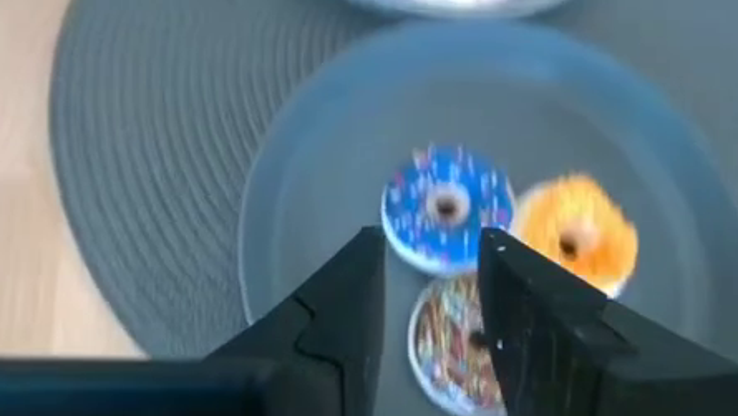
**Question:** Is the surface at (340, 302) less than 1 inch out from the lens?
**Answer:** No

**Question:** I want to know how far the surface at (105, 287) is from the camera.
**Answer:** Close to 7.7 inches.

**Question:** Compute the depth of the surface at (63, 138) in camera coordinates.
**Answer:** Around 8.3 inches.

**Question:** From this vantage point, how far off is the surface at (375, 63)?
**Answer:** The surface at (375, 63) sits about 8.8 inches away.

**Question:** Depth estimate for the surface at (337, 83), please.
**Answer:** 8.6 inches, roughly.

**Question:** how far is the surface at (365, 108) from the surface at (108, 168) in real life
**Answer:** Estimated: 4.2 inches.

**Question:** Give me the depth of the surface at (365, 108).
**Answer:** 9.0 inches.

**Question:** What's the camera's distance to the surface at (108, 168)?
**Answer:** It's roughly 8.3 inches from the lens.

